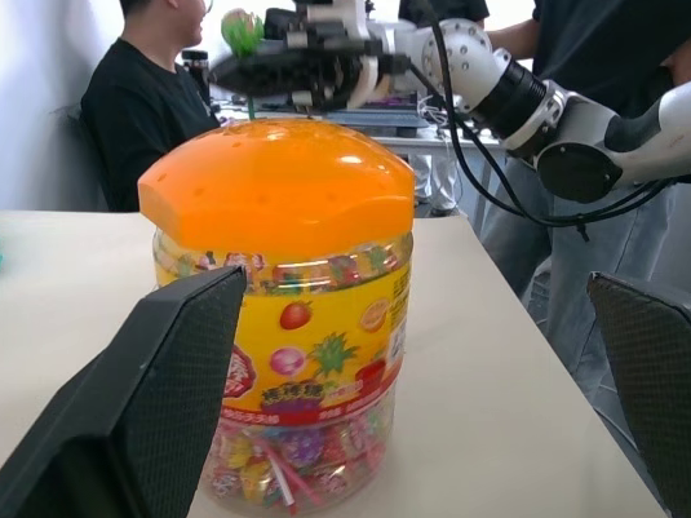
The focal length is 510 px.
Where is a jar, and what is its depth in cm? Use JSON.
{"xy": [301, 202], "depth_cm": 20.2}
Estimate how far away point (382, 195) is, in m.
0.221
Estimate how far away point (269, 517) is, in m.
0.291
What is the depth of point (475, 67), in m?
0.415
